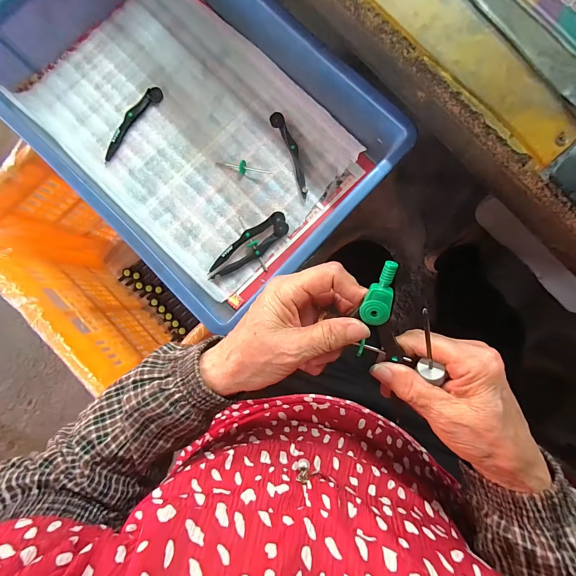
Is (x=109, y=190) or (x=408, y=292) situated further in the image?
(x=408, y=292)

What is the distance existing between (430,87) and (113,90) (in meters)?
0.383

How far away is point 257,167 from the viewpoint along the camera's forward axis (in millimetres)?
364

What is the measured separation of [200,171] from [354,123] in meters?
0.196

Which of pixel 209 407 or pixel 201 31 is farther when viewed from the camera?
pixel 201 31

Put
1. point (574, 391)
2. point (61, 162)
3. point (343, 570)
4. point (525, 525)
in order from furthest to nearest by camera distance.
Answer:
point (574, 391)
point (61, 162)
point (525, 525)
point (343, 570)

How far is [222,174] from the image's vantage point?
366 millimetres

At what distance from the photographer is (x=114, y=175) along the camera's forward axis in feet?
1.209

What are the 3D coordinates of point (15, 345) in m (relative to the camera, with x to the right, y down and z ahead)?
(-0.901, 0.191, 0.953)

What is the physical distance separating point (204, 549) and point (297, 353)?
12.0cm

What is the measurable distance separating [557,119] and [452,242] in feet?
2.117

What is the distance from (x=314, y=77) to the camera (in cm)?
34.2

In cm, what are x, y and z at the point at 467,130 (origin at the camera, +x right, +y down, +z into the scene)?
(15.3, -13.4, 24.5)

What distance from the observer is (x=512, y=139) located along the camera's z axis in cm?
22.4

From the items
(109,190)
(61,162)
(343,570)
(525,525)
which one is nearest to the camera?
(343,570)

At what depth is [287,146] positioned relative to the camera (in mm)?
361

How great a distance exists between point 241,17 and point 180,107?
0.129 m

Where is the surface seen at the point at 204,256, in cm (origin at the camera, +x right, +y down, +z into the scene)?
(-10.4, -4.0, 36.1)

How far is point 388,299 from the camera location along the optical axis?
0.191 m

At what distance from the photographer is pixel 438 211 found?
83.5 centimetres

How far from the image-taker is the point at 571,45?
22.4 centimetres

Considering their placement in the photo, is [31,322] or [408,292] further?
[408,292]

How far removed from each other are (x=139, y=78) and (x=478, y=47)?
0.385m
